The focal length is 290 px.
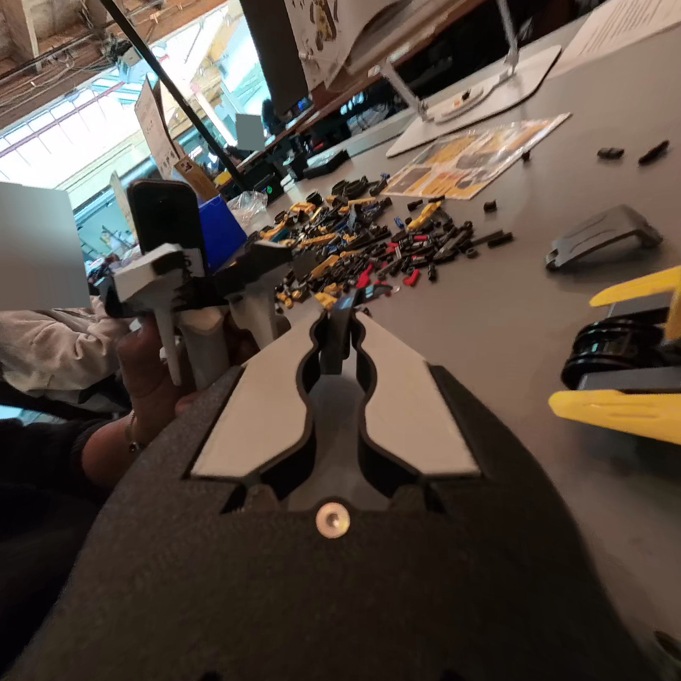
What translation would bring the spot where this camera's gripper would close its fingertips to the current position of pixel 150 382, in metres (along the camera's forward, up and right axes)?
(0.033, -0.042, -0.123)

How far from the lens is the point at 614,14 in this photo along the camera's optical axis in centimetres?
36.5

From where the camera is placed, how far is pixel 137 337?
0.541ft

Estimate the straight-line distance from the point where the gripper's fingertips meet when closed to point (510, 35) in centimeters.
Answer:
48.5

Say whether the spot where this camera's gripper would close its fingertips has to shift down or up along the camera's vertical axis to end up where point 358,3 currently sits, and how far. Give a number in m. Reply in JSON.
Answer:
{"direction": "up", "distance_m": 0.371}

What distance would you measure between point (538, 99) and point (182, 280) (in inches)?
17.53

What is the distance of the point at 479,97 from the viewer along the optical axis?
419 millimetres

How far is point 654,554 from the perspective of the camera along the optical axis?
0.086 m

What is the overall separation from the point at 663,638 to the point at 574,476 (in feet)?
0.137

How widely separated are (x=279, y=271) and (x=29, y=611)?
0.253 meters

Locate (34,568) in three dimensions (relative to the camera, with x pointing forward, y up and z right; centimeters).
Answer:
(18.7, -14.9, -20.0)

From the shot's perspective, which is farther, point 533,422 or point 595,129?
point 595,129

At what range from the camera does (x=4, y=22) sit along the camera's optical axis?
3.625 metres

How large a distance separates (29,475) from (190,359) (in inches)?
8.79

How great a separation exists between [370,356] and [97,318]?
99.8 cm

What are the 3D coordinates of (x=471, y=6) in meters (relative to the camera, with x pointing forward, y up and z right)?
(1.233, 1.443, 0.567)

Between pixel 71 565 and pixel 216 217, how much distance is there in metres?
0.587

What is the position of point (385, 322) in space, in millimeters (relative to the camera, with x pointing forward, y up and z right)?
(220, 14, 35)

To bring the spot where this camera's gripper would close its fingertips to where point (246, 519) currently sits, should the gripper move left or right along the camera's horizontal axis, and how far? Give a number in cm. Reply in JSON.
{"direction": "left", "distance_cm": 1.7}

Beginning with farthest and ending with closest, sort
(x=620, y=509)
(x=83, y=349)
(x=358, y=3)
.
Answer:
1. (x=83, y=349)
2. (x=358, y=3)
3. (x=620, y=509)

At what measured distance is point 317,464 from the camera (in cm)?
17.0

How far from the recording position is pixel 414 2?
1.028 feet

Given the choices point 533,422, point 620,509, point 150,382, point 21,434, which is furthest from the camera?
point 21,434

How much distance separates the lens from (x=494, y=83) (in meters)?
0.436

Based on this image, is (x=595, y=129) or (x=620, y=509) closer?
(x=620, y=509)

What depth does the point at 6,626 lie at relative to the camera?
0.161 meters

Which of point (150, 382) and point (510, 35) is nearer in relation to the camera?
point (150, 382)
